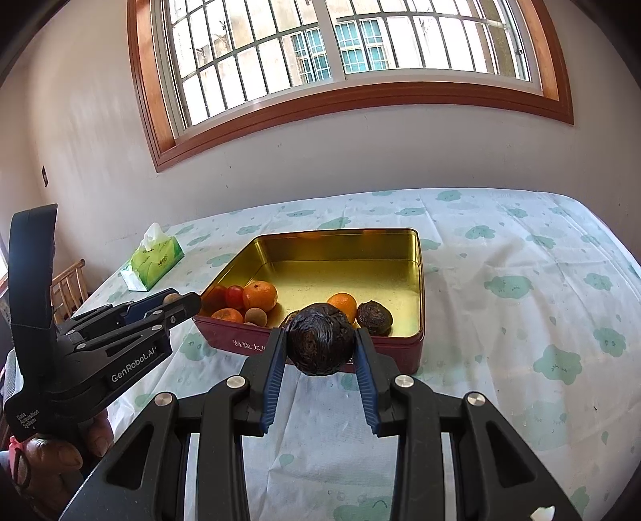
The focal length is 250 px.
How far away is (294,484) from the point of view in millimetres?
129

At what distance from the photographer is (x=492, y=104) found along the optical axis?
1.427ft

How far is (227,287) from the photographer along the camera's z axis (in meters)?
0.31

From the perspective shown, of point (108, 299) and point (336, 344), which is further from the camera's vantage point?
point (108, 299)

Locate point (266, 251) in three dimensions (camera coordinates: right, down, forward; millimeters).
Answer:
(-84, -32, 384)

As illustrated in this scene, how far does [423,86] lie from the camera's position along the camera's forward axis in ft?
1.56

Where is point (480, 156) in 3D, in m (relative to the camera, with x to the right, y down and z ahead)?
(0.465, -0.332, 0.540)

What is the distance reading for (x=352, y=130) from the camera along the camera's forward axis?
605 millimetres

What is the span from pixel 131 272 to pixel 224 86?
86.9 cm

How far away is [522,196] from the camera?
43.5cm

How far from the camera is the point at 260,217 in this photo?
60.4 cm

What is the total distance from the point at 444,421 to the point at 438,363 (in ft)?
0.49

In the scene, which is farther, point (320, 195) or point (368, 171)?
point (320, 195)

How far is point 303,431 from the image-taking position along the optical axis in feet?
0.55

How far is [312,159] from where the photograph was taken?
68.1cm

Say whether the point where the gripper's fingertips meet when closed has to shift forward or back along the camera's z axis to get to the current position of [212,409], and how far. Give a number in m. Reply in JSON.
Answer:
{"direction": "back", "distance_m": 0.069}

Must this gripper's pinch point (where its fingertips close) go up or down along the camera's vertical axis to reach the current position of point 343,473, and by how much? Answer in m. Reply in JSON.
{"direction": "down", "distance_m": 0.106}

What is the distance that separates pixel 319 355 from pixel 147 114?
1.11 metres

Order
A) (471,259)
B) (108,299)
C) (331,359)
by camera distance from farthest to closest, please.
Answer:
(108,299)
(471,259)
(331,359)

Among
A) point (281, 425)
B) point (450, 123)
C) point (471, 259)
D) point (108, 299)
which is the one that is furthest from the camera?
point (450, 123)

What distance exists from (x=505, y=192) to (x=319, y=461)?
0.66m

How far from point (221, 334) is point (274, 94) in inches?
32.51

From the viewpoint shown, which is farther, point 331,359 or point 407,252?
point 407,252

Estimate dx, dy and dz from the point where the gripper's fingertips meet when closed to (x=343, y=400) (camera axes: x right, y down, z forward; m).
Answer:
(0.019, 0.070, 0.056)

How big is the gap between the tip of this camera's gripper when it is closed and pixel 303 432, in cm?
9.8

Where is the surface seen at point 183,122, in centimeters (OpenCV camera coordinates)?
(-59.1, -65.0, 80.7)
